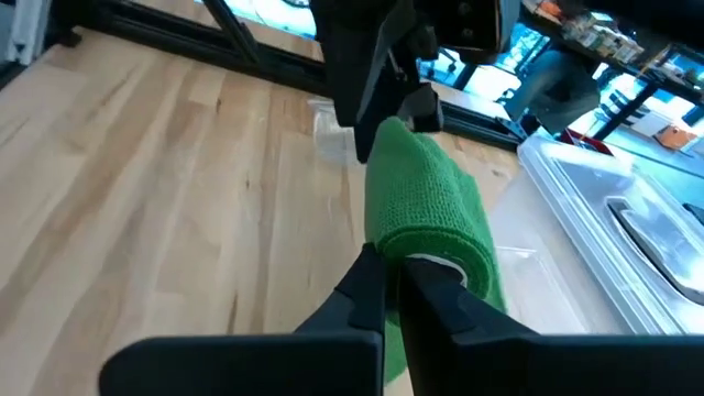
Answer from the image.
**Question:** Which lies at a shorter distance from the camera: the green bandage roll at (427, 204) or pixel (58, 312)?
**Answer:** The green bandage roll at (427, 204).

